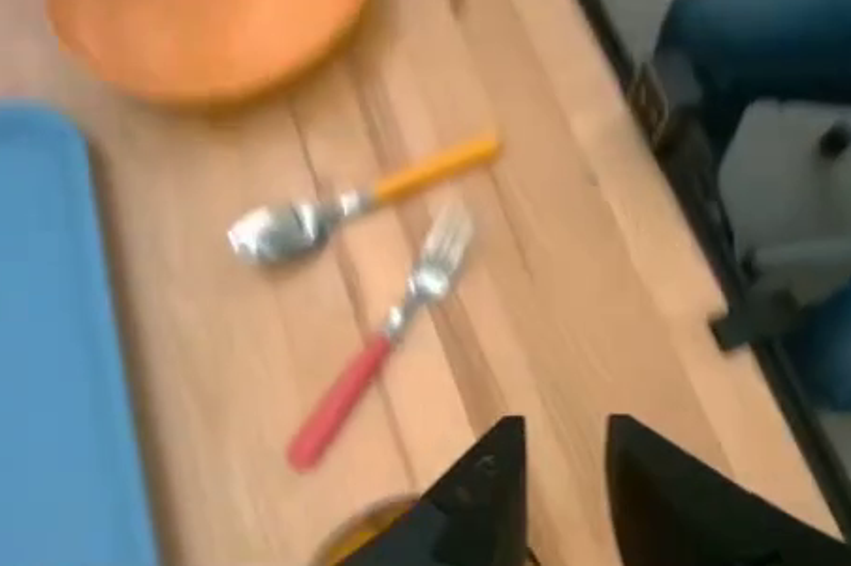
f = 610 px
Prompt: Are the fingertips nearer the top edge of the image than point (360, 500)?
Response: Yes.

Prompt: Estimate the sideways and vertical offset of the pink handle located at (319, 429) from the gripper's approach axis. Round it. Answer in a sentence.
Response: The alignment correction needed for the pink handle located at (319, 429) in the tool frame is 5 in left and 5 in down.

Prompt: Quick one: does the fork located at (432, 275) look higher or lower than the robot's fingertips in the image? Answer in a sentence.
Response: The fork located at (432, 275) is higher in the image.

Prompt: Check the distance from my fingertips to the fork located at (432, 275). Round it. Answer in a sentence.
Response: The Euclidean distance from the gripper fingertips to the fork located at (432, 275) is 12 in.

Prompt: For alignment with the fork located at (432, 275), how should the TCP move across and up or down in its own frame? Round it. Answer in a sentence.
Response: In the gripper's own frame, pointing the fingers straight at the fork located at (432, 275) calls for a shift of 3 in left and 2 in down.

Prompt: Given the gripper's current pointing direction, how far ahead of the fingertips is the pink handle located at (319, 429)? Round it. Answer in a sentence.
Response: Measured along the approach axis, the fingertips are short of the pink handle located at (319, 429) by 9 in.

